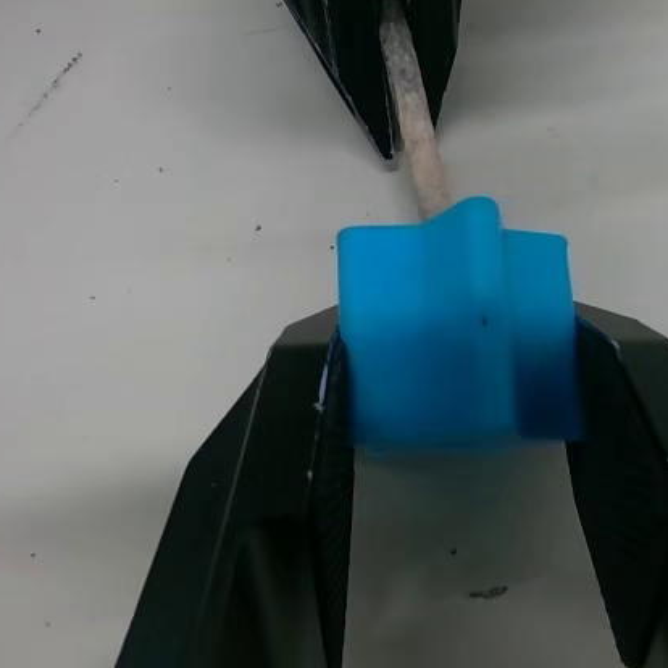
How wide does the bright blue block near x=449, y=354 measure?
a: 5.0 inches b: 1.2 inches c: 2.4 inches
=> b: 1.2 inches
